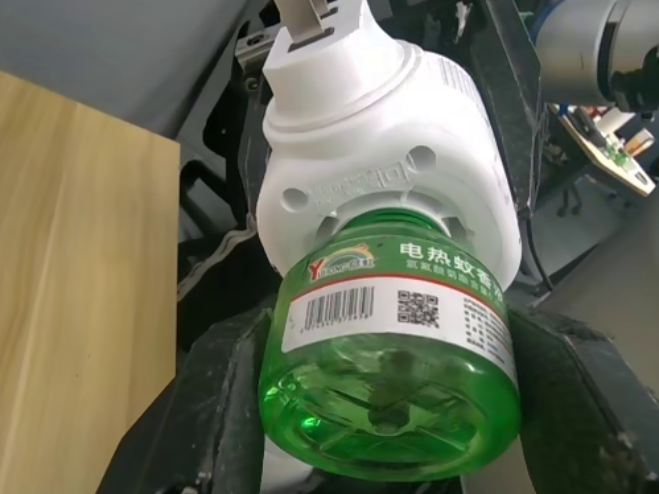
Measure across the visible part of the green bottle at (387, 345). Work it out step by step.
True size ≈ 3.7 cm
Edges: (267, 345), (510, 345)
Apparent size = 510 - 267 = 243 px
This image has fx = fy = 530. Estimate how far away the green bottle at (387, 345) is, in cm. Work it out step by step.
Distance from the camera = focal length * true size / apparent size = 530 * 3.7 / 243 = 8.1 cm
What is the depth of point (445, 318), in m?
0.076
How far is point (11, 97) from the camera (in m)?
0.414
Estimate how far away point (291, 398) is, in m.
0.078
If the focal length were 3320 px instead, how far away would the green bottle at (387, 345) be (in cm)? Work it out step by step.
Distance from the camera = focal length * true size / apparent size = 3320 * 3.7 / 243 = 50.6 cm
